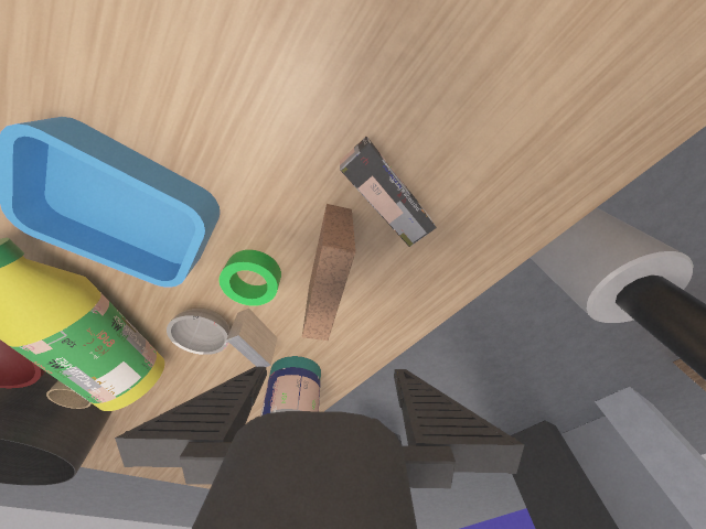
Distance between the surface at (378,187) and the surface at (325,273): 70mm
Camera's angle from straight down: 35°
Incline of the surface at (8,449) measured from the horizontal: 86°
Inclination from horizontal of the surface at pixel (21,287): 59°
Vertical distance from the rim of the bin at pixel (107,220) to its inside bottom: 24mm
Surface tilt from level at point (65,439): 88°
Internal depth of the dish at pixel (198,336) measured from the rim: 16mm
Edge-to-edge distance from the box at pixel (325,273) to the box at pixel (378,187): 18mm
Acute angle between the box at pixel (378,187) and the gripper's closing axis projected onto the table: 48°
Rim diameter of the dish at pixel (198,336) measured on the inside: 50mm
